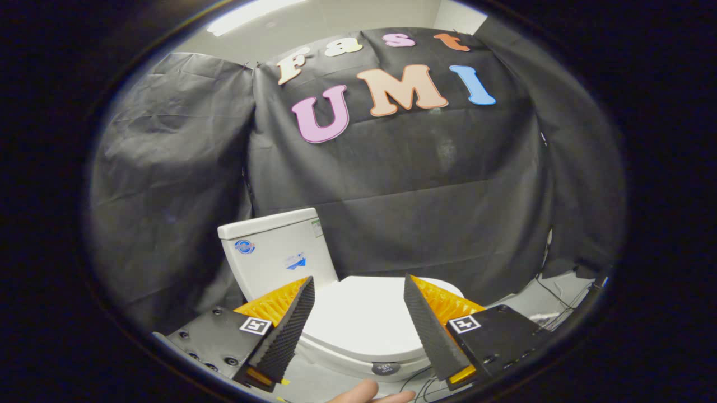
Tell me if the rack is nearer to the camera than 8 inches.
This image doesn't seem to have a rack in it.
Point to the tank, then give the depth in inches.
(274, 254), 18 inches
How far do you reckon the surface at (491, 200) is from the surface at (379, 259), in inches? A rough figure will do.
Somewhere around 23 inches.
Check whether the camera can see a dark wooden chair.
no
